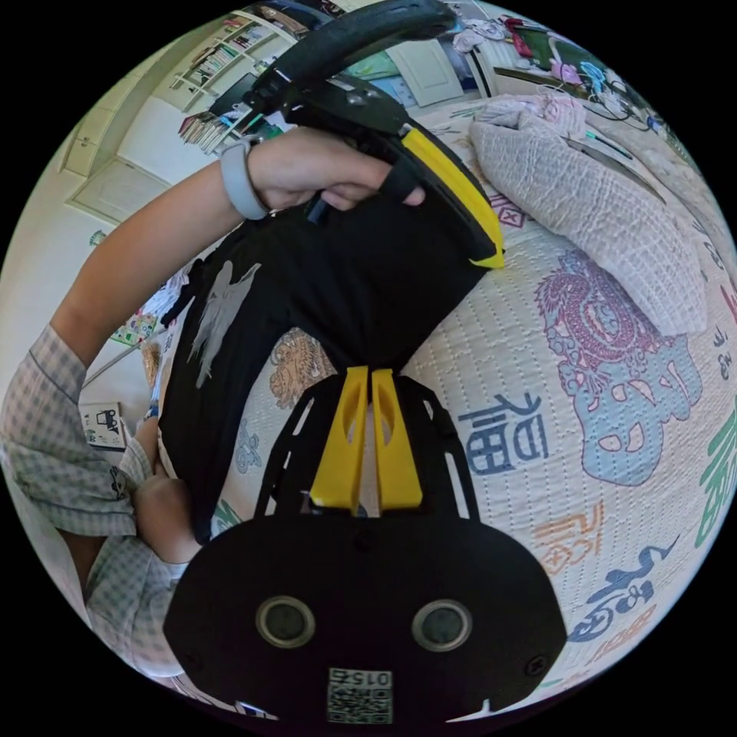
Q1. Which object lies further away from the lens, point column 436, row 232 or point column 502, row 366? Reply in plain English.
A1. Looking at point column 436, row 232 and point column 502, row 366, the one further back is point column 436, row 232.

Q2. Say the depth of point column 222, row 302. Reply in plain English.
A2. Point column 222, row 302 sits 35cm from the camera.

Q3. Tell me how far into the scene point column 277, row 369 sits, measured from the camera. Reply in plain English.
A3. Along the camera's viewing axis, point column 277, row 369 is 22cm out.

